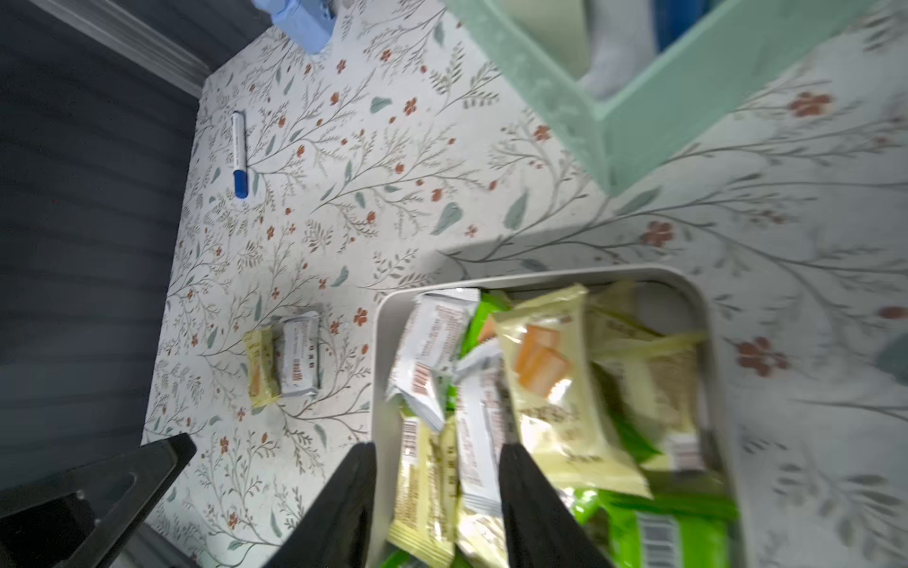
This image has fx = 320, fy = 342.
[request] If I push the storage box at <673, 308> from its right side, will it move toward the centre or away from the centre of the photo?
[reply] Toward the centre
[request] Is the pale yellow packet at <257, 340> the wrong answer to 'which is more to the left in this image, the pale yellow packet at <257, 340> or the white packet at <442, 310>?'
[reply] No
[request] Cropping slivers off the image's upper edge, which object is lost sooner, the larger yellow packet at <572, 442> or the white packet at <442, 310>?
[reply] The white packet
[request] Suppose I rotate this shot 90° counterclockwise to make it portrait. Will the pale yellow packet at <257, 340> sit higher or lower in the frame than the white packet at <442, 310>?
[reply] Lower
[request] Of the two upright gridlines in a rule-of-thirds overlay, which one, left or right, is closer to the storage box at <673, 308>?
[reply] Right
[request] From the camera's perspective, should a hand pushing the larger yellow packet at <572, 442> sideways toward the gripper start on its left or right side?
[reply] Right
